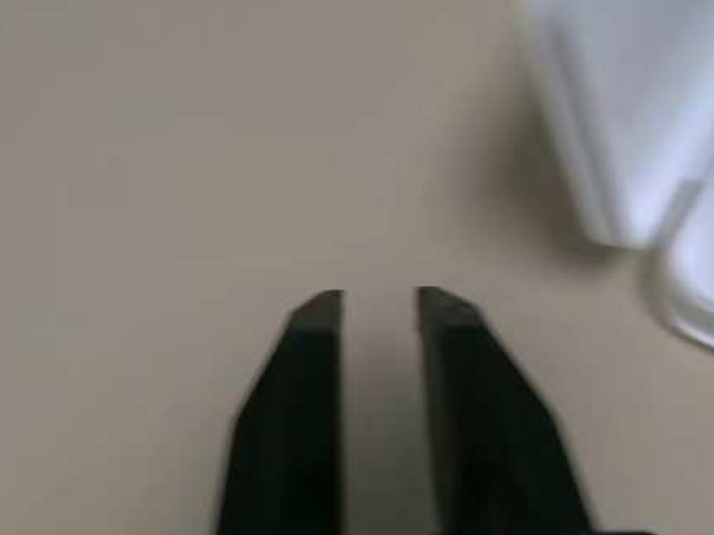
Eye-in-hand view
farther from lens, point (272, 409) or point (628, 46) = point (628, 46)
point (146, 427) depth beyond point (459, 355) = 80 millimetres
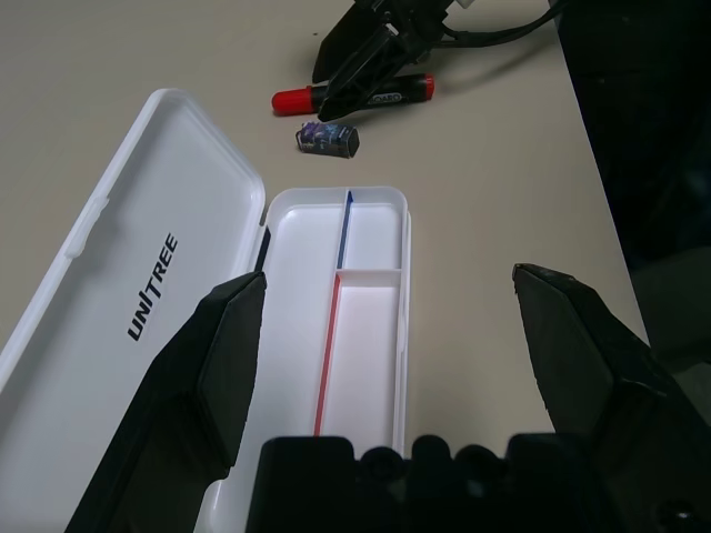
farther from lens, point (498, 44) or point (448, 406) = point (498, 44)
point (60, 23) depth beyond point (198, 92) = 116 millimetres
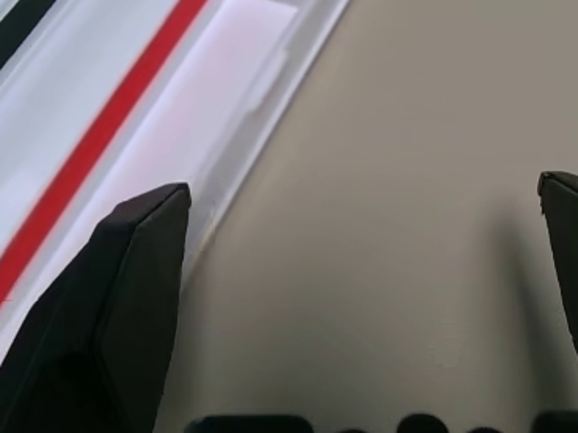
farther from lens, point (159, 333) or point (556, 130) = point (556, 130)
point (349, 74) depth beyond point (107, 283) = 77 millimetres
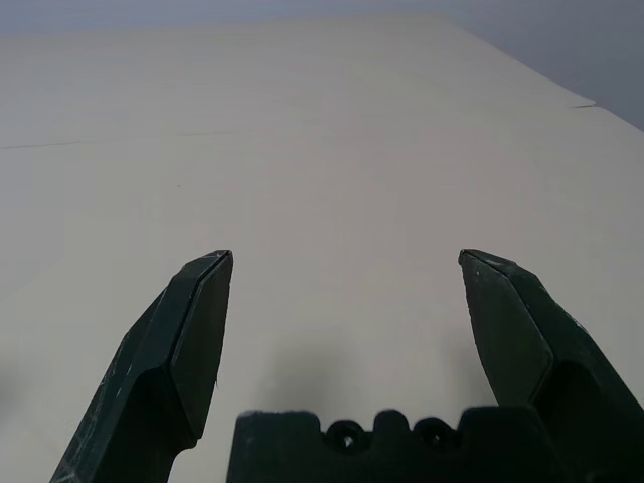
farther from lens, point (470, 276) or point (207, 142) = point (207, 142)
